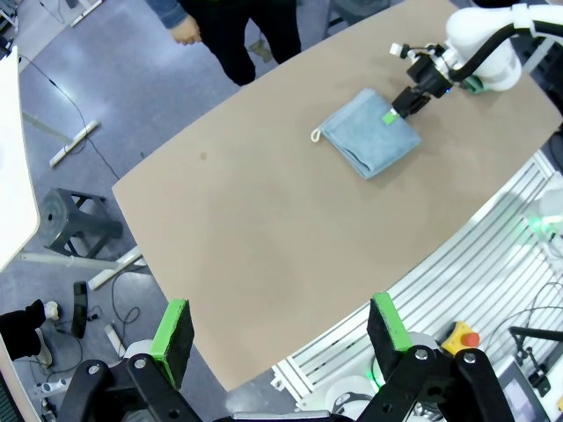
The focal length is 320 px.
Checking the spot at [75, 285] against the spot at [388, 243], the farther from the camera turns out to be the spot at [75, 285].
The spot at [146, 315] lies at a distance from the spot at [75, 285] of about 0.55 m.
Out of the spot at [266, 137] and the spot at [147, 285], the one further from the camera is the spot at [147, 285].
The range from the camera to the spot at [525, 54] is 1.58 m.
